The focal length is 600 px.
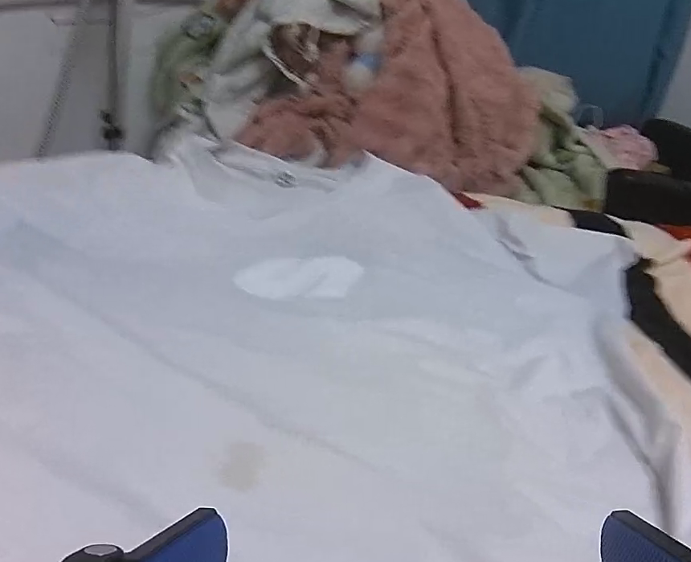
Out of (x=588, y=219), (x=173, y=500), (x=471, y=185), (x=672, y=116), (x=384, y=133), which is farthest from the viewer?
(x=672, y=116)

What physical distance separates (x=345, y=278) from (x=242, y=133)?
82.0 centimetres

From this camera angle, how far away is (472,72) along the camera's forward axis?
1.201 metres

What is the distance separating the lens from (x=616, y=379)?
0.435 m

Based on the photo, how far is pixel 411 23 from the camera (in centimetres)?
112.8

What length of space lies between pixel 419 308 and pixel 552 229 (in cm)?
29.1

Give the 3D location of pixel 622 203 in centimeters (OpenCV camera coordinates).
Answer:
(63.2, -19.5, 127.7)

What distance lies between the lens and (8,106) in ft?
4.749

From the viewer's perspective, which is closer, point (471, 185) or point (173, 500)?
point (173, 500)

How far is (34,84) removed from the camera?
4.744 feet

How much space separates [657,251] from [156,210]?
606mm

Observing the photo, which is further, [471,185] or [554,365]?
[471,185]

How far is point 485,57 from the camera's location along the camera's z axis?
1234 mm

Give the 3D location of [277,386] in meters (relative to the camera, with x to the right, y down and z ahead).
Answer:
(-0.041, 0.061, 0.349)

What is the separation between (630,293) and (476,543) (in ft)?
1.481

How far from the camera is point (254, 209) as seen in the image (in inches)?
22.68

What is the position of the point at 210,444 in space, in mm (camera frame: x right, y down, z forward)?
(-72, 82, 297)

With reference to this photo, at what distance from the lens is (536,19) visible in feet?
5.663

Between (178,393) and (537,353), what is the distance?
27.3 cm

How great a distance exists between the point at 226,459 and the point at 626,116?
2146 millimetres

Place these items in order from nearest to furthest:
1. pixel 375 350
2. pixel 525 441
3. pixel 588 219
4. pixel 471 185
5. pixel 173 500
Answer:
pixel 173 500 → pixel 525 441 → pixel 375 350 → pixel 588 219 → pixel 471 185

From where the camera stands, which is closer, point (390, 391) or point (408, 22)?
point (390, 391)

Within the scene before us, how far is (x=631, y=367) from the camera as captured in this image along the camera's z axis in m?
0.432
